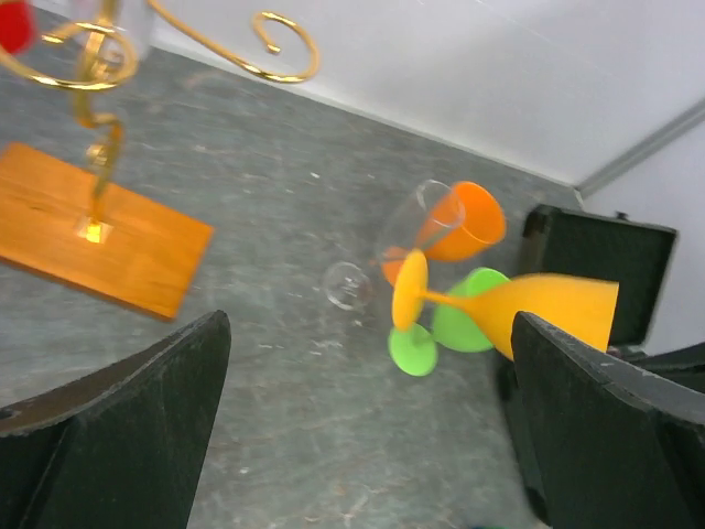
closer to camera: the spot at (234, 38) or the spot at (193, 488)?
the spot at (193, 488)
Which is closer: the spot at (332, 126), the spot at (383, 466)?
the spot at (383, 466)
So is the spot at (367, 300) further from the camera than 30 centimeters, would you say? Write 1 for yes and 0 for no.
1
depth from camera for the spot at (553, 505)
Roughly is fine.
11 centimeters
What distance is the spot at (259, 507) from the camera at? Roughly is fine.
47 centimeters
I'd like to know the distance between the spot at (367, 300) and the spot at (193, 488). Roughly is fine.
52 centimeters
